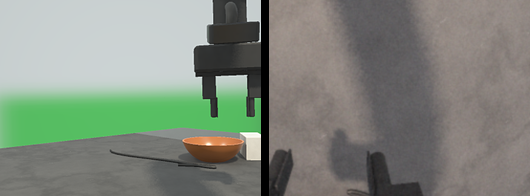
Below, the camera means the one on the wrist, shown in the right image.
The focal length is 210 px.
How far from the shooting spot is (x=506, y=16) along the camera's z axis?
9.15 inches

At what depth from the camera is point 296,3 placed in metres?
0.173

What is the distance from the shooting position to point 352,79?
0.217 metres

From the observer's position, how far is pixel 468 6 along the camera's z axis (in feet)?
0.709

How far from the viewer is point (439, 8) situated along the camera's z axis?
20.9 centimetres

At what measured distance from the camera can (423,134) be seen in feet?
0.876

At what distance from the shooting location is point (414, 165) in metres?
0.285
